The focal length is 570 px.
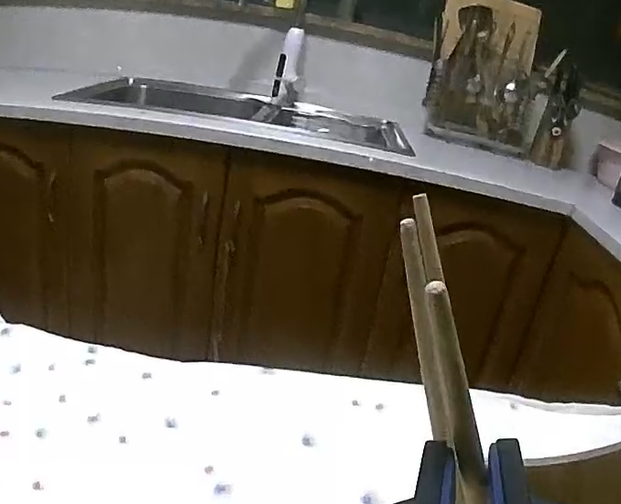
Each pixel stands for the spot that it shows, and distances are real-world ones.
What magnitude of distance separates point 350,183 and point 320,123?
281 millimetres

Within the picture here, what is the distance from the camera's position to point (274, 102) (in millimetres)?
1457

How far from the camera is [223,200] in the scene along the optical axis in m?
1.135

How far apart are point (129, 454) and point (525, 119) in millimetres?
1355

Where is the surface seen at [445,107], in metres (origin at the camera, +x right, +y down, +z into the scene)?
(0.332, -0.375, 1.410)

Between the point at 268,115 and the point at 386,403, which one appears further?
the point at 268,115

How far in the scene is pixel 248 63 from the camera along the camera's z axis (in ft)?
5.000

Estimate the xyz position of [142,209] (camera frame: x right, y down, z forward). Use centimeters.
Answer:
(-35.2, -9.2, 115.1)

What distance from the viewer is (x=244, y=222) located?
45.13 inches

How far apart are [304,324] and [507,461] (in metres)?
1.112

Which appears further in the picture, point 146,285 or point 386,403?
point 146,285

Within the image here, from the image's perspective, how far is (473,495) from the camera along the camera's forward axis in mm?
106

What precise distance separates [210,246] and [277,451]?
32.41 inches

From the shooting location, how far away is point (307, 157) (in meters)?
1.091

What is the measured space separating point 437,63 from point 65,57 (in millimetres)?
1097

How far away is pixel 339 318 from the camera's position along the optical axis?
1200mm

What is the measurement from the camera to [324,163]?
3.621 ft

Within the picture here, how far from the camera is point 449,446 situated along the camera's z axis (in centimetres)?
11.0

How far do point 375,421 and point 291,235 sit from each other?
0.754 meters

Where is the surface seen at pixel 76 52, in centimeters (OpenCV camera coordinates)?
(-73.6, -59.6, 155.9)

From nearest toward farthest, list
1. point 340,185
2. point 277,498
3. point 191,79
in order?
point 277,498 < point 340,185 < point 191,79

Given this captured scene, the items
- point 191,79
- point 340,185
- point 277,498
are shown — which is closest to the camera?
point 277,498

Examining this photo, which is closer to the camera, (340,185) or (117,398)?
(117,398)
